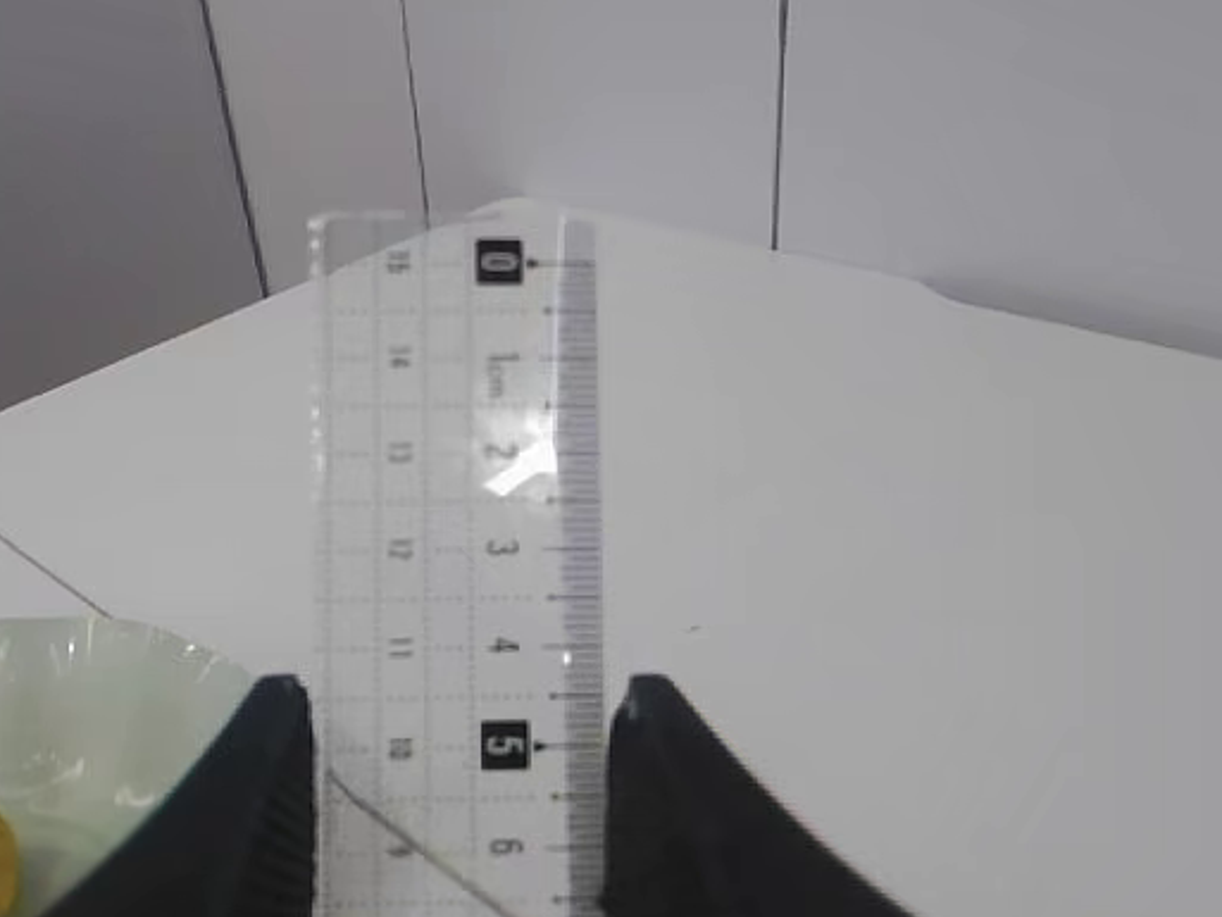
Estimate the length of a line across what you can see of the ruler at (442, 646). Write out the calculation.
Physical size ≈ 3.0 cm
Opposite edges: (318, 646), (601, 646)
Size in pixels = 601 - 318 = 283 px
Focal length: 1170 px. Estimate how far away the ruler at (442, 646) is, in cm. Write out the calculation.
Distance from the camera = focal length * physical size / size in pixels = 1170 * 3.0 / 283 = 12.4 cm
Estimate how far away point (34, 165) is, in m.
1.29
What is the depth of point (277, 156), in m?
1.43
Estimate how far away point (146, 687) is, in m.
0.49
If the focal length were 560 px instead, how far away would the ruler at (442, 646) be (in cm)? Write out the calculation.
Distance from the camera = focal length * physical size / size in pixels = 560 * 3.0 / 283 = 5.9 cm
